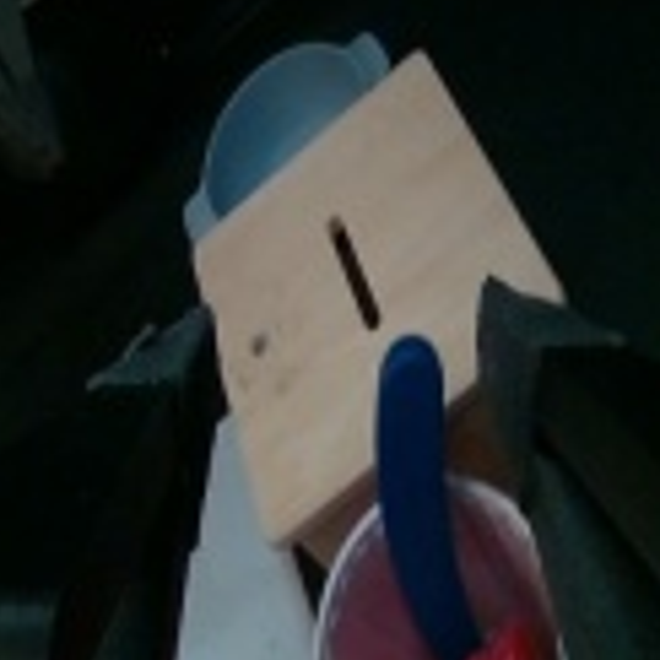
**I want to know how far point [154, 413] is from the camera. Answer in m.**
Roughly 0.109 metres from the viewpoint.

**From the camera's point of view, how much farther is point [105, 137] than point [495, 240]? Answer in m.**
Roughly 0.263 metres.

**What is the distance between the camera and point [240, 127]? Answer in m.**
Maybe 0.573 metres.

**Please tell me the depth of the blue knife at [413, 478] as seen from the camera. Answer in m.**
The depth is 0.314 metres.

